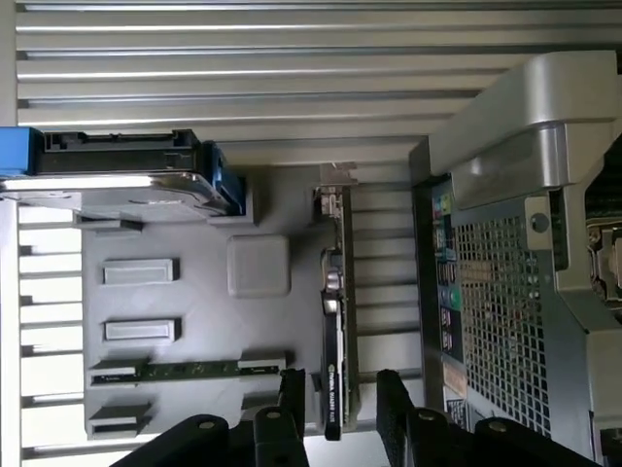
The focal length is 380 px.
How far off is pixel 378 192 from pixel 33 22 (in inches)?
12.80

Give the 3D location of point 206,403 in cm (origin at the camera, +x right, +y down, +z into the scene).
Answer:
(-8.2, 13.1, 30.1)

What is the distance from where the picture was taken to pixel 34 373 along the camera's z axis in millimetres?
304

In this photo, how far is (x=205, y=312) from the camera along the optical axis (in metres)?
0.31

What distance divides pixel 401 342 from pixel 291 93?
232 millimetres

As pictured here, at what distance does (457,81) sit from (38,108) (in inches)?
14.18

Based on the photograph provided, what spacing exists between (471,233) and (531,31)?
0.23 metres

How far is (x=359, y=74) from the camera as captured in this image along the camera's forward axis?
33.2cm

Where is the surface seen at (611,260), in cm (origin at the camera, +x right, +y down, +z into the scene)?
(24.6, 1.8, 30.9)

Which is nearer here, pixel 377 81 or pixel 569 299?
pixel 569 299

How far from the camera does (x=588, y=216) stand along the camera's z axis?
31.6 centimetres

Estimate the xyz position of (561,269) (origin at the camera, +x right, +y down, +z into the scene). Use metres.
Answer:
(0.115, 0.015, 0.173)

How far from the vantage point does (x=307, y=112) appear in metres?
0.33

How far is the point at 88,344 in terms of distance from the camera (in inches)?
11.74

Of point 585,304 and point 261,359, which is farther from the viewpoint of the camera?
point 261,359

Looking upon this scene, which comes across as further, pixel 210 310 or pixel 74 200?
pixel 210 310

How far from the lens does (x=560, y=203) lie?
175 millimetres

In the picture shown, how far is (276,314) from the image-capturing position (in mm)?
312

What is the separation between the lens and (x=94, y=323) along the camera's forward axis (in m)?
0.30

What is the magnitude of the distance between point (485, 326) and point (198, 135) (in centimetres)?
26.2

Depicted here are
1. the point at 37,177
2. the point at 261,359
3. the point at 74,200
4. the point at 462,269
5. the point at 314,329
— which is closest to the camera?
the point at 37,177

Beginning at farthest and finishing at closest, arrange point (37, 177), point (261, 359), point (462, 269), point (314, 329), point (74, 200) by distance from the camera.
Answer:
point (314, 329) → point (261, 359) → point (462, 269) → point (74, 200) → point (37, 177)

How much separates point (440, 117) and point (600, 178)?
0.461 feet
